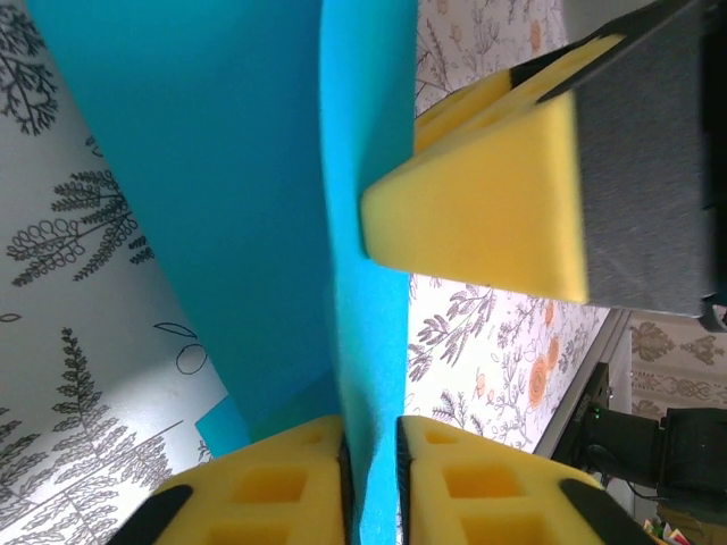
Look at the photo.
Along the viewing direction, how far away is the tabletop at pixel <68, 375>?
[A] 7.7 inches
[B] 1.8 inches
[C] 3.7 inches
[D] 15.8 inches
[C]
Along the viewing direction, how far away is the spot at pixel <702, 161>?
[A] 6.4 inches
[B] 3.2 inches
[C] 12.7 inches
[B]
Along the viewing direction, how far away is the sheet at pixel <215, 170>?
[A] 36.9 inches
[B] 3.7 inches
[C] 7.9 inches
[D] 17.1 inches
[B]
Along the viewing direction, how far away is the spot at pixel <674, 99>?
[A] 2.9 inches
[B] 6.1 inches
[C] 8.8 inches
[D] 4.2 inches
[A]
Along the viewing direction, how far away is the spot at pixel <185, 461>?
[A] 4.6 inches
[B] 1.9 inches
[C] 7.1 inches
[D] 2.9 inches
[A]
